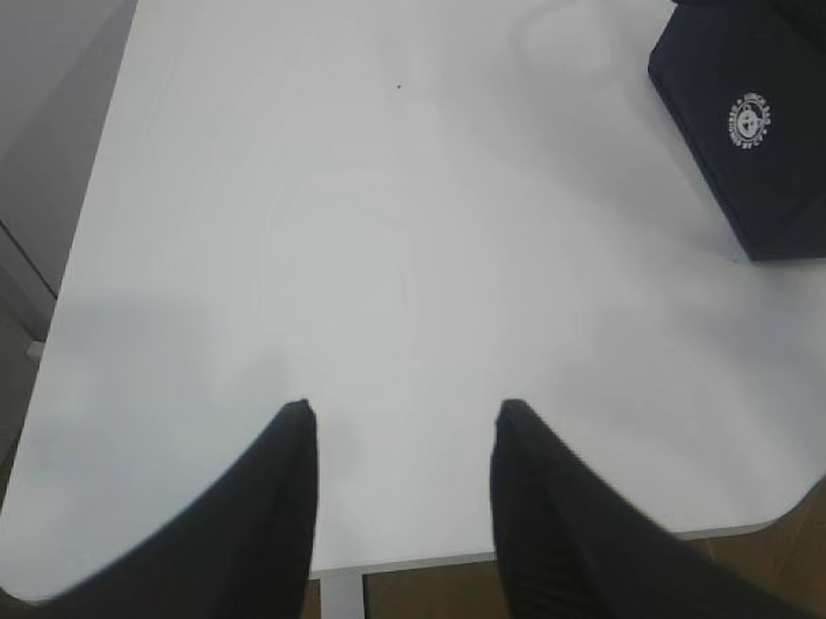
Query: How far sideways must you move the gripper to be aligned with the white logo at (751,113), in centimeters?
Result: 22.1 centimeters right
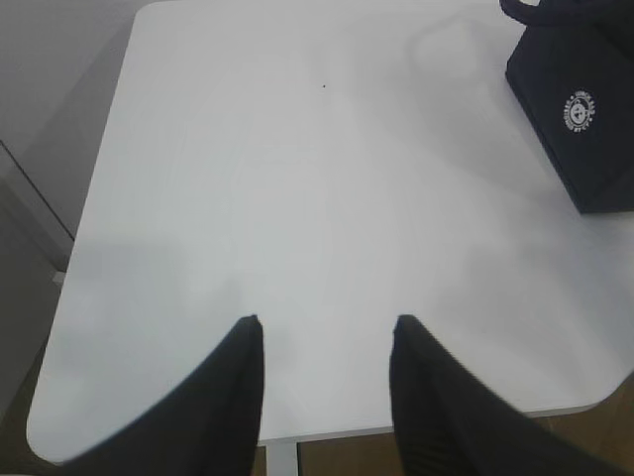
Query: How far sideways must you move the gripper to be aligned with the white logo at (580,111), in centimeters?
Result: 22.1 centimeters right
